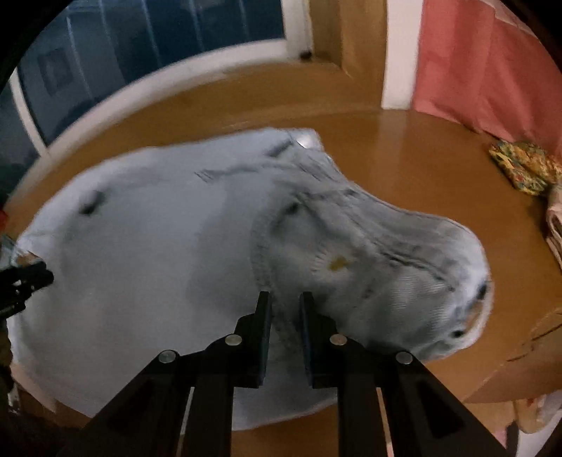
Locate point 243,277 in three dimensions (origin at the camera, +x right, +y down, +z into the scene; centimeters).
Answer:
(-2.7, 2.9, 15.2)

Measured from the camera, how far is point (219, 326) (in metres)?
0.134

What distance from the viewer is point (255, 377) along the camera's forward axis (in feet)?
0.219

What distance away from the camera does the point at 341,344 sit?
0.252 ft

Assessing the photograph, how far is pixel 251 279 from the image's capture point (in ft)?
0.493

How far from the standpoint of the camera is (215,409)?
0.045 metres

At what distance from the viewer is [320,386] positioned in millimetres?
69

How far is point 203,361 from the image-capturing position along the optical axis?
0.066 m

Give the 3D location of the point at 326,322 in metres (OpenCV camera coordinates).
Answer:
(0.021, 0.040, 0.094)

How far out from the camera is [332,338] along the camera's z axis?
0.081 metres

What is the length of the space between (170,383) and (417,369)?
8.8 centimetres

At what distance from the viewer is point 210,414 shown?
0.141ft

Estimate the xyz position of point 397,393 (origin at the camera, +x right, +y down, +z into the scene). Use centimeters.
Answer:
(4.0, 5.3, 5.0)
